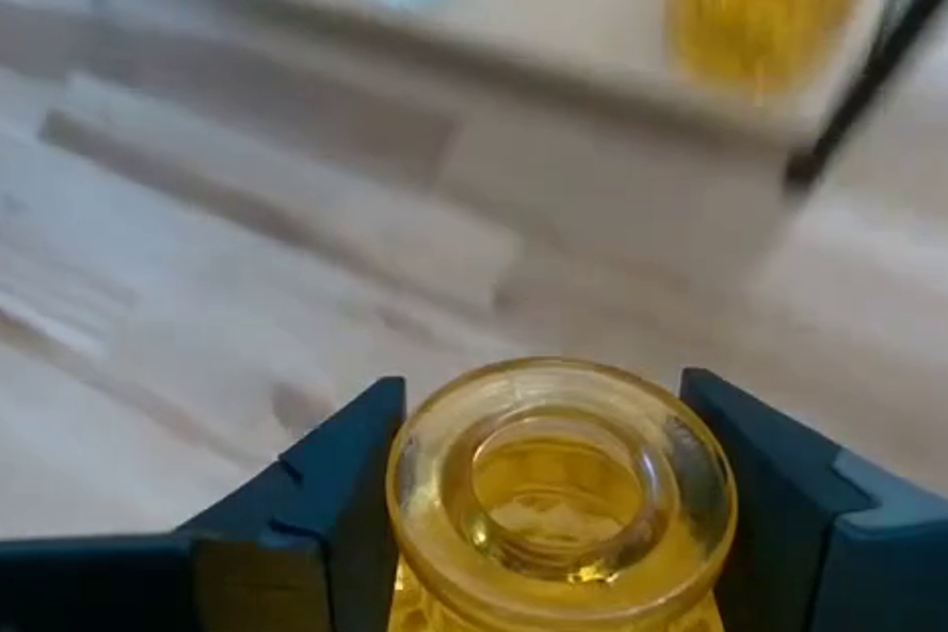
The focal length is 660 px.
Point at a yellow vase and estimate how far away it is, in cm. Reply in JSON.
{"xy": [560, 492], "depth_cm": 8.6}
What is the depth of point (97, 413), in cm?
30.6
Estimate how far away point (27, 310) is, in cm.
33.0
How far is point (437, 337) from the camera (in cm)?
28.0
